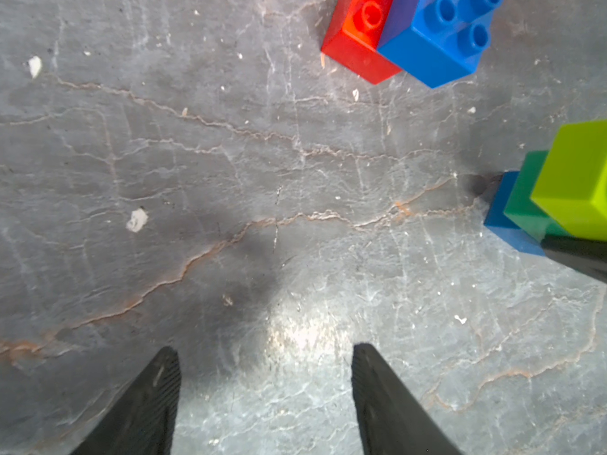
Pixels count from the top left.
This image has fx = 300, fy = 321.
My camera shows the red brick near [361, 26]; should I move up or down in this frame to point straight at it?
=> up
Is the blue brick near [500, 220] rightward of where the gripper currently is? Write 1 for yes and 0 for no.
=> 1
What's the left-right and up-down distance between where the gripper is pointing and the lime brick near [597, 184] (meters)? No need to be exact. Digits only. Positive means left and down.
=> (-0.12, -0.04)
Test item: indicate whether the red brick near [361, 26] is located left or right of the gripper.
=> right
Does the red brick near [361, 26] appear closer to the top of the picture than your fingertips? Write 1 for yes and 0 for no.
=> 1
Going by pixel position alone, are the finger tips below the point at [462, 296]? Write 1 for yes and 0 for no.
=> 1
